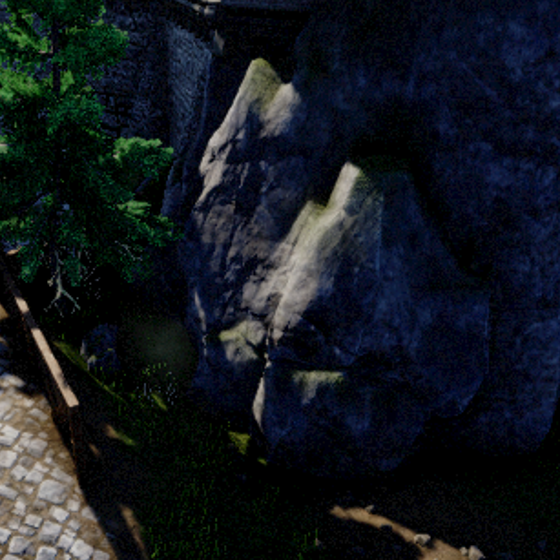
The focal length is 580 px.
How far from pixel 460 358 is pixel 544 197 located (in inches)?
146

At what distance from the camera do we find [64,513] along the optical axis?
9.81 meters

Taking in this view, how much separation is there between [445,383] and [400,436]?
1413 mm

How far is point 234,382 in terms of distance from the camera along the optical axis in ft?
44.5

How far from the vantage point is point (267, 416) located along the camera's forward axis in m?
12.8

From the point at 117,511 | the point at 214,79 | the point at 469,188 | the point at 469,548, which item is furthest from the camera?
the point at 214,79

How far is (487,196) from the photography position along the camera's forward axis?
41.3 ft

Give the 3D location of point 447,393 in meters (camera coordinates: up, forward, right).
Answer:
(-2.26, 12.32, 3.31)

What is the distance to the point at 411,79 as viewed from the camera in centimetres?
1263

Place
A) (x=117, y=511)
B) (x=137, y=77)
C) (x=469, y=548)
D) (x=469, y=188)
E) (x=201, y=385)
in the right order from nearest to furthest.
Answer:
(x=117, y=511) → (x=469, y=548) → (x=469, y=188) → (x=201, y=385) → (x=137, y=77)

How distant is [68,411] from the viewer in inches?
373

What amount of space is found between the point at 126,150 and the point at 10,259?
4.17m

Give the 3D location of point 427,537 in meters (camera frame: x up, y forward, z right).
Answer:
(-4.73, 11.31, 2.65)

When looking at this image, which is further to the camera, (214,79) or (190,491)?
(214,79)

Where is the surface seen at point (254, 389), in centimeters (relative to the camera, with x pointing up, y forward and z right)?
(-247, 1335, -65)

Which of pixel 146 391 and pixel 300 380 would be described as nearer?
pixel 300 380

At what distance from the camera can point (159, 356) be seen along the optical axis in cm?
1557

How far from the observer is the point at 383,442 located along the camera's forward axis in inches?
484

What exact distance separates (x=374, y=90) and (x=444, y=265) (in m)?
3.99

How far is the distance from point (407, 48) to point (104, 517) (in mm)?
11069

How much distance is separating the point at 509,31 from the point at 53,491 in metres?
12.5

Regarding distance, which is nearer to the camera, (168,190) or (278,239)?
(278,239)

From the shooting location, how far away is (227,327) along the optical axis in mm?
13781
